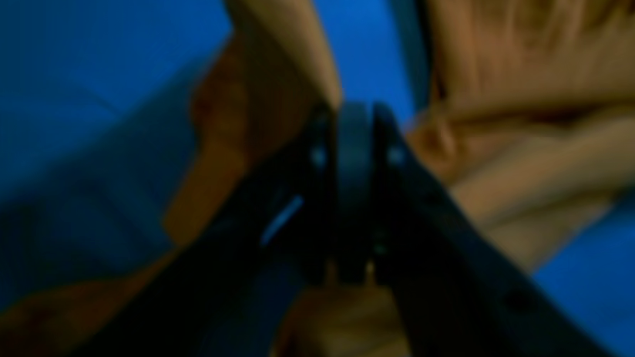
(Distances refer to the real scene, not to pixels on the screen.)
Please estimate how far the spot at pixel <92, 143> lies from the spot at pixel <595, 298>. approximately 309mm
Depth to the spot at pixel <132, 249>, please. approximately 245mm
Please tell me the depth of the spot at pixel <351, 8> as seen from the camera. approximately 232mm
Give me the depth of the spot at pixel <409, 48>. approximately 233mm
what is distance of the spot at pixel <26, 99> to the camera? approximately 239mm
